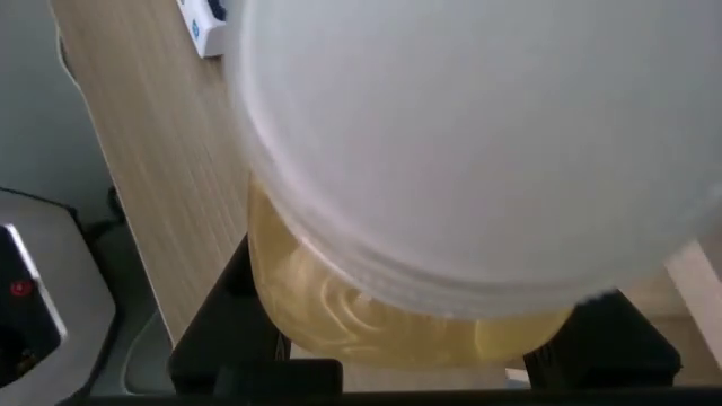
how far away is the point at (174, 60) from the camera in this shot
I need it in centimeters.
About 41.6 centimeters
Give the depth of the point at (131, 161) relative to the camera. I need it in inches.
About 14.4 inches
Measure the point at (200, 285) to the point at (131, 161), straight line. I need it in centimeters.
About 14.2 centimeters
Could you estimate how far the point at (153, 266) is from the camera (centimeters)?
About 34.7 centimeters
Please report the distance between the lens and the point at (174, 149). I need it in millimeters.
About 387 millimeters
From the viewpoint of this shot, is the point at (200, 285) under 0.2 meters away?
No
